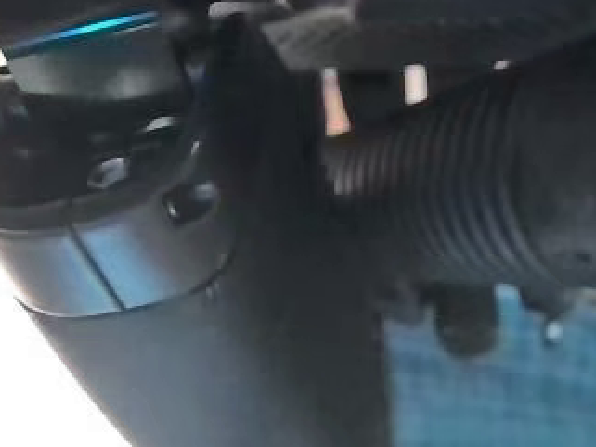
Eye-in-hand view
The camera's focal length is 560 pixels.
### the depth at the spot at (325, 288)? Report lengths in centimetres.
I'd estimate 8 cm.

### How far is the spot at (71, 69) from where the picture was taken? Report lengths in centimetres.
I'd estimate 7 cm.

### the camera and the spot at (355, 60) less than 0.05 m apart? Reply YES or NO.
NO

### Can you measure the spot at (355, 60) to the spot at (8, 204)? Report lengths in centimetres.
Somewhere around 6 cm.

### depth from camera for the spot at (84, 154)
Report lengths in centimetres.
About 7 cm from the camera.

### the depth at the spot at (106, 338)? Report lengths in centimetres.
7 cm, roughly.

